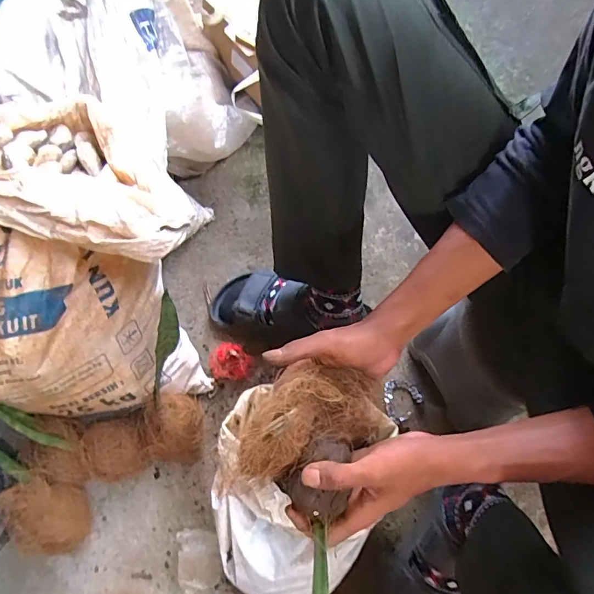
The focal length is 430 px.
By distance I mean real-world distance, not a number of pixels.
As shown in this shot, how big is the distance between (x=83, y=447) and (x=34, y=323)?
185mm

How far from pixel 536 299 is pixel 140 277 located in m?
0.47

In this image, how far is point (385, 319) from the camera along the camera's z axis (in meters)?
0.41

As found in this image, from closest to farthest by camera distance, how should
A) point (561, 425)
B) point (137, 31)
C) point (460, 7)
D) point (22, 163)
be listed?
point (561, 425) < point (22, 163) < point (137, 31) < point (460, 7)

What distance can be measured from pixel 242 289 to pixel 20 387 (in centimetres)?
32.1

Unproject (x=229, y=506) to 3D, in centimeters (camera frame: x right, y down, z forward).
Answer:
(-8.5, 26.3, 53.8)

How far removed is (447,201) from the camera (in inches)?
16.53

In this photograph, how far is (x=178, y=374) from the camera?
2.053 ft

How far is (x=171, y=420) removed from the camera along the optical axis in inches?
22.26

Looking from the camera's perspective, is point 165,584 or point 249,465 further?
point 165,584

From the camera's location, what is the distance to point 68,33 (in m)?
0.61

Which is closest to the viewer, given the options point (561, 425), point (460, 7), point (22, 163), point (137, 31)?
point (561, 425)

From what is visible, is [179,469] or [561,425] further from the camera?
[179,469]

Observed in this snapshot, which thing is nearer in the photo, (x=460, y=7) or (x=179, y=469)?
(x=179, y=469)

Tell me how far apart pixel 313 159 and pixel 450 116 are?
13.9 cm

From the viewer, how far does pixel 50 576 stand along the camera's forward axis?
58.6cm

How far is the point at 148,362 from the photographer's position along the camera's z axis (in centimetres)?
58.1

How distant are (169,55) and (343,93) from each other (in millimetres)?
501

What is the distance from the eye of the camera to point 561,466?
34.0 centimetres

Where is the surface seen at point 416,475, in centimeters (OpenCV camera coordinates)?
(10.0, 15.0, 35.9)

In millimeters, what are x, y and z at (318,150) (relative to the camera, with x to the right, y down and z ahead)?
(22, -151, 437)

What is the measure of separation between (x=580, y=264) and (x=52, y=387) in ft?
1.82

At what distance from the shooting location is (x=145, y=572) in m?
0.59
